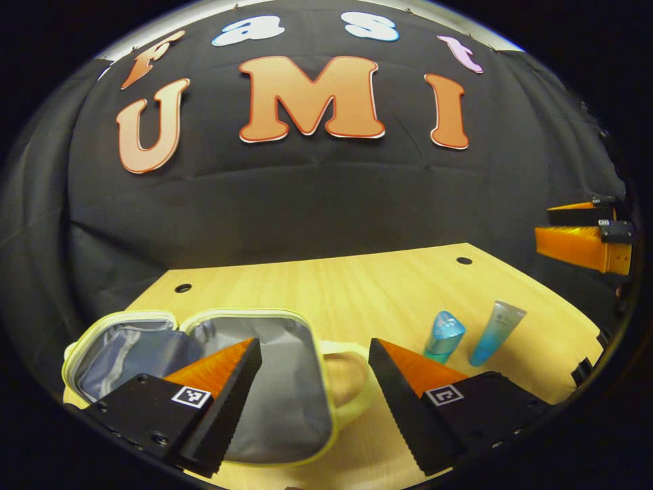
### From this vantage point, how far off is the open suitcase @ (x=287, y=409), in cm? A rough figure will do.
20

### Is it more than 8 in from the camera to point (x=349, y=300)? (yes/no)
Yes.

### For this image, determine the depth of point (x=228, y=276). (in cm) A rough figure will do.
62

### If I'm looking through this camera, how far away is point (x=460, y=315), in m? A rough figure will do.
0.38

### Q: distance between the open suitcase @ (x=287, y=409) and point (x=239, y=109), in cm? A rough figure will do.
68

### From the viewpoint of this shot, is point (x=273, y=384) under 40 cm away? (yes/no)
Yes.

